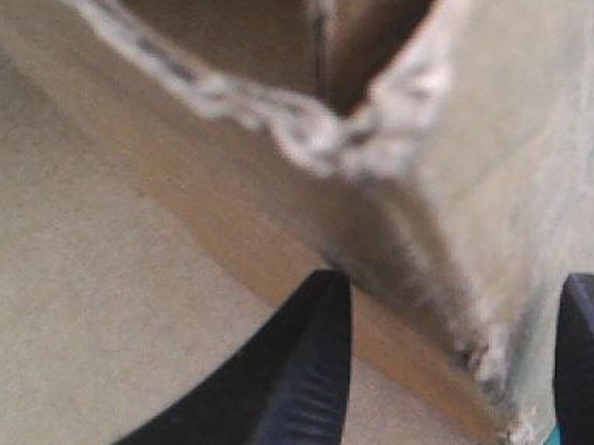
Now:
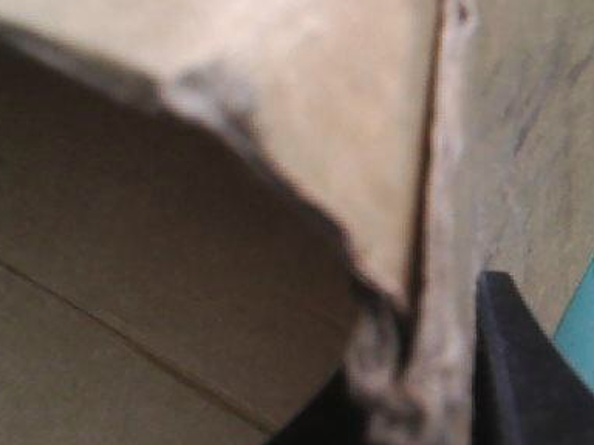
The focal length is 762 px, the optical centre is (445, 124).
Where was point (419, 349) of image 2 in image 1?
moved
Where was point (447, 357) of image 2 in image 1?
moved
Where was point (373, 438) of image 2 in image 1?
on the gripper
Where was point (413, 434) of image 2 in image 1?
on the gripper
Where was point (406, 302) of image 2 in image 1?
on the gripper
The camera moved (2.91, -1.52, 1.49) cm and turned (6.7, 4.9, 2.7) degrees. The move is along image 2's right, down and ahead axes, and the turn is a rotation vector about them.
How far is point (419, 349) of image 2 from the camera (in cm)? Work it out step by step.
In image 1: it moved, so can't triangulate
Estimated depth ≈ 8.2 cm
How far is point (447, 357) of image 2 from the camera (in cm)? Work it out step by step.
In image 1: it moved, so can't triangulate
Estimated depth ≈ 8.4 cm
